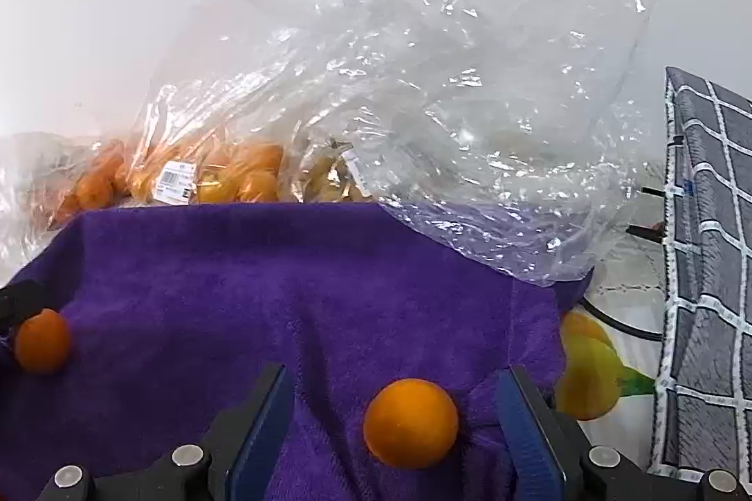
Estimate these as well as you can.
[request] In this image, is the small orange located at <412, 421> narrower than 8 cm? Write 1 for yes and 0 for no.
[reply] 1
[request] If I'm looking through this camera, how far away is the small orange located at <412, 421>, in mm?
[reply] 139 mm.
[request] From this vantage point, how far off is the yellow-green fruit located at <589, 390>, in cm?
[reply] 17.6 cm.
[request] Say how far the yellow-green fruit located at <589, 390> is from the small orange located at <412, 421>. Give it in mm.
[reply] 91 mm.
